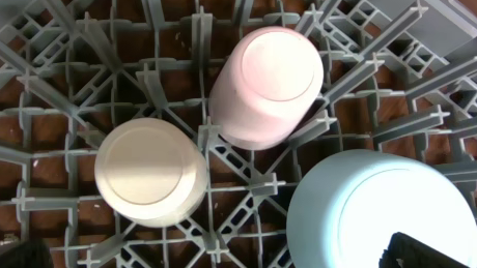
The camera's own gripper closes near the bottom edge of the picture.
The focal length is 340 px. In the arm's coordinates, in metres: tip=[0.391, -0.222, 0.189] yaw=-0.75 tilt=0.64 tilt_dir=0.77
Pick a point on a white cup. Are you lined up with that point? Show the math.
White cup: at (150, 173)
Going straight down, the gripper lands at: (203, 232)
Offset right in the picture ~ -0.031 m
Offset up in the picture ~ 0.036 m
Picture right, in the arm's axes = (cos(yaw), sin(yaw)) = (cos(-0.75), sin(-0.75)) = (0.732, -0.682)
Picture up, in the arm's axes = (-sin(yaw), cos(yaw)) = (0.682, 0.732)
Move = offset right * picture right + offset up * picture up = -0.031 * (0.732, -0.682) + 0.036 * (0.682, 0.732) = (0.002, 0.047) m
New position = tip + move = (0.391, -0.222) + (0.002, 0.047) = (0.393, -0.175) m
Distance to move = sqrt(0.002**2 + 0.047**2) = 0.047 m
Lined up (within 0.02 m)? 0.047 >= 0.02, so no
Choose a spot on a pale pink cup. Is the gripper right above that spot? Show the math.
Pale pink cup: at (269, 83)
Going straight down, the gripper lands at: (203, 232)
Offset right in the picture ~ 0.036 m
Offset up in the picture ~ 0.091 m
Picture right, in the arm's axes = (cos(yaw), sin(yaw)) = (cos(-0.75), sin(-0.75)) = (0.732, -0.682)
Picture up, in the arm's axes = (-sin(yaw), cos(yaw)) = (0.682, 0.732)
Move = offset right * picture right + offset up * picture up = 0.036 * (0.732, -0.682) + 0.091 * (0.682, 0.732) = (0.088, 0.042) m
New position = tip + move = (0.391, -0.222) + (0.088, 0.042) = (0.479, -0.180) m
Distance to move = sqrt(0.088**2 + 0.042**2) = 0.098 m
Lined up (within 0.02 m)? 0.098 >= 0.02, so no
